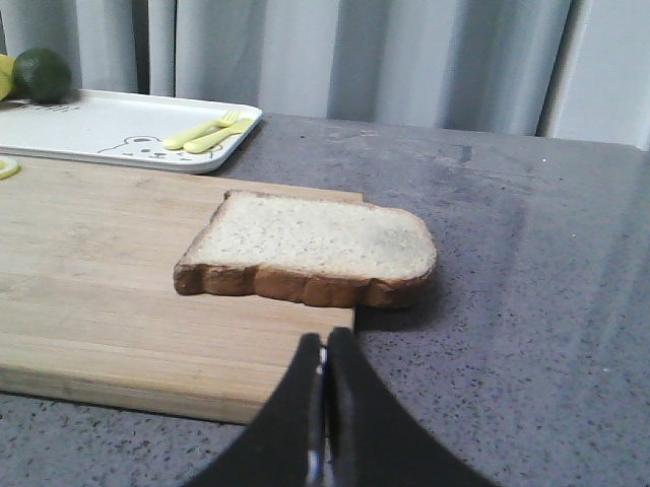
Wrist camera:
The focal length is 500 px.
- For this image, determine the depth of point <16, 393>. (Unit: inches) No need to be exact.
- 8 in
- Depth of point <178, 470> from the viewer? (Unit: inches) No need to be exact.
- 7 in
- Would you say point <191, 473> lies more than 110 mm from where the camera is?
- yep
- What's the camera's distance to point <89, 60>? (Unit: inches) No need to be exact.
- 29 in
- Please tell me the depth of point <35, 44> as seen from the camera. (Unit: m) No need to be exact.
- 0.73 m
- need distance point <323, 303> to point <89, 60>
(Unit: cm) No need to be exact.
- 65 cm
